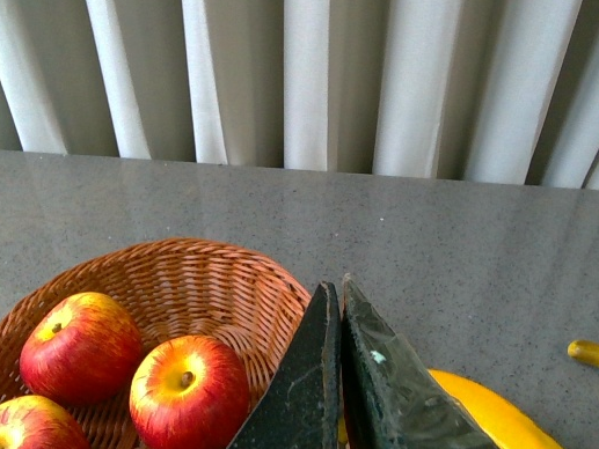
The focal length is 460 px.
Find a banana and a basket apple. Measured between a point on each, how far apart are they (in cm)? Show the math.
Banana: pixel (516, 434), depth ≈ 29.2 cm
Basket apple: pixel (189, 400), depth ≈ 26.0 cm
Offset in the image plane ≈ 20.4 cm
Depth offset = 29.2 - 26.0 = 3.2 cm
Straight-line distance = √(offset in the image plane² + depth offset²) = √(20.4² + 3.2²) = 20.6 cm
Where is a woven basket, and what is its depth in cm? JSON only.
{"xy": [181, 285], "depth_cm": 40.1}
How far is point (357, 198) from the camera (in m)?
0.604
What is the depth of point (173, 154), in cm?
71.9
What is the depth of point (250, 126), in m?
0.652
